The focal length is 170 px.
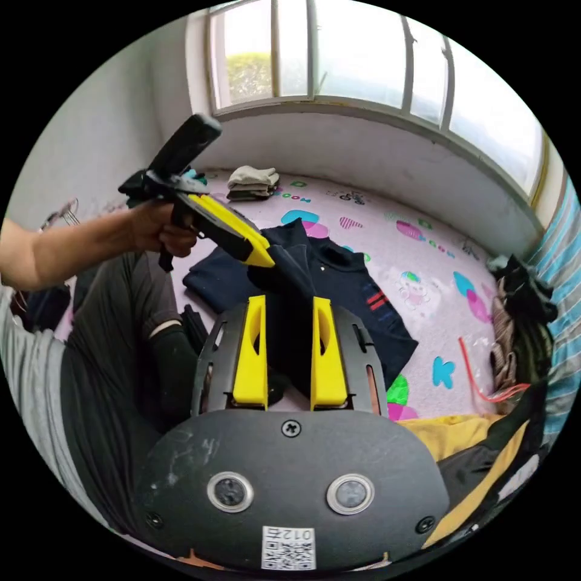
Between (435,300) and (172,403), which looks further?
(435,300)

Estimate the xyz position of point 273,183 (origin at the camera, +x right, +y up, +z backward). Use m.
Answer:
(-0.094, 0.560, -0.744)

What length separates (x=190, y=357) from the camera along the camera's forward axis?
289 millimetres

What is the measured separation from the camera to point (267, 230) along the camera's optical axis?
22.45 inches

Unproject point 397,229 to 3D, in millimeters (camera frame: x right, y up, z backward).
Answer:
(489, 302, -666)

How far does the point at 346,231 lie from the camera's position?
0.64 meters

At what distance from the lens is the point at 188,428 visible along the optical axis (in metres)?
0.04

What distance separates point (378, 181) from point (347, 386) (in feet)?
3.85

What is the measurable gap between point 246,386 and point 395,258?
2.161 feet

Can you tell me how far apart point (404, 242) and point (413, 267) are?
5.79 inches

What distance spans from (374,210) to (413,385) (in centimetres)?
80.2

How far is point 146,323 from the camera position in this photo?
0.29 meters

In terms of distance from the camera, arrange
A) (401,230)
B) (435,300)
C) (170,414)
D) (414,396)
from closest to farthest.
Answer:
(170,414)
(414,396)
(435,300)
(401,230)

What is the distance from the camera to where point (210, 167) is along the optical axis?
3.982 ft

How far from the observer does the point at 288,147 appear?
34.84 inches

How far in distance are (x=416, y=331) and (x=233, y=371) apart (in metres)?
0.50

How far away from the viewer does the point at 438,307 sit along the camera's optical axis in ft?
1.43

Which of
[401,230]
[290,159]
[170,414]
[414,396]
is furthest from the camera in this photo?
[290,159]

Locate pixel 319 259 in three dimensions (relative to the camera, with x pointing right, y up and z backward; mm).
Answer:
(86, 112, -527)

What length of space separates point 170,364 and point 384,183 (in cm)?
126.8

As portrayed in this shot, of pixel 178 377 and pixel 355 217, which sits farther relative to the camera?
pixel 355 217

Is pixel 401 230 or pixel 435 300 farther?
pixel 401 230

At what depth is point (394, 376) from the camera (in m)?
0.31
